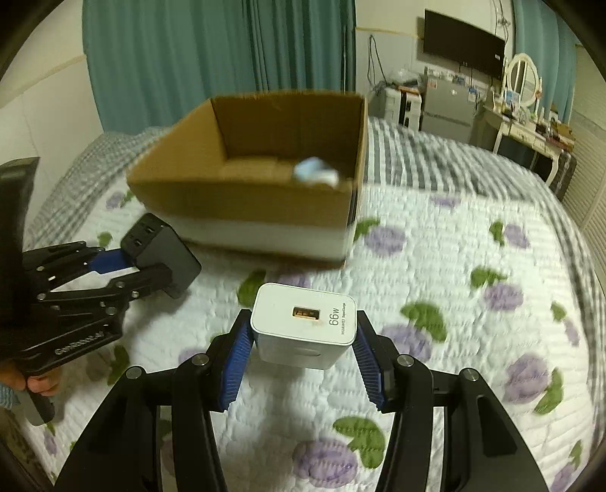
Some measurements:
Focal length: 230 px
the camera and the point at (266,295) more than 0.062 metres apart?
yep
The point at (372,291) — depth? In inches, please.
Looks like 8.0 inches.
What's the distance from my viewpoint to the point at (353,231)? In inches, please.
Looks like 7.6 inches.
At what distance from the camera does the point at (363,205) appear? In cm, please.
Somewhere near 27.4 centimetres.
